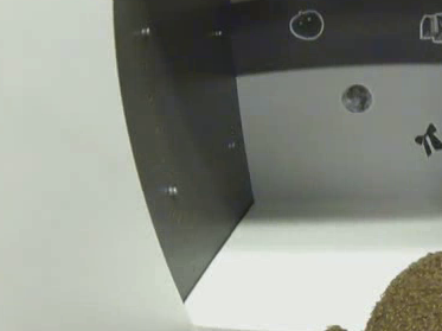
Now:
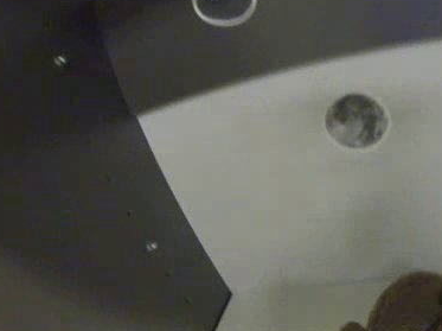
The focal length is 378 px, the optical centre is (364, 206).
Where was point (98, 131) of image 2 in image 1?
[220, 79]
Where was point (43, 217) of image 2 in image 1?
[201, 102]
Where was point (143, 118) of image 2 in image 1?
[240, 78]
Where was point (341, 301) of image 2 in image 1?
[329, 201]
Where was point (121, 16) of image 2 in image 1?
[248, 19]
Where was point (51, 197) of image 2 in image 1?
[204, 96]
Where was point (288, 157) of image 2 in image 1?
[317, 112]
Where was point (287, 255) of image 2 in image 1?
[300, 172]
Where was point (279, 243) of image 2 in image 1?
[297, 163]
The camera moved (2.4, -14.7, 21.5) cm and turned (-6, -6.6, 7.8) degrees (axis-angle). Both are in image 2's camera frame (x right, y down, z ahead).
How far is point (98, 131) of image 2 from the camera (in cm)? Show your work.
Match in image 1: (220, 79)
Lens distortion: too large to triangulate
Depth ≈ 19.9 cm
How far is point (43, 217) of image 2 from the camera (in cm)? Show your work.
Match in image 1: (201, 102)
Lens distortion: too large to triangulate
Depth ≈ 14.9 cm
